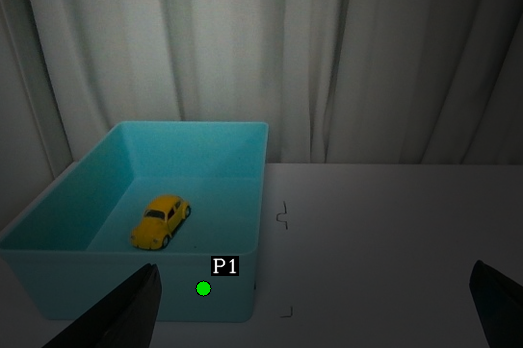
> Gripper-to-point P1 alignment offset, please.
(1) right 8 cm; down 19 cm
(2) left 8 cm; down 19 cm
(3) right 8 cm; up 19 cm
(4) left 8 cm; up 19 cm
2
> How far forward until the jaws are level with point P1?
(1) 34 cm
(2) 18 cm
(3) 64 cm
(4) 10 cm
2
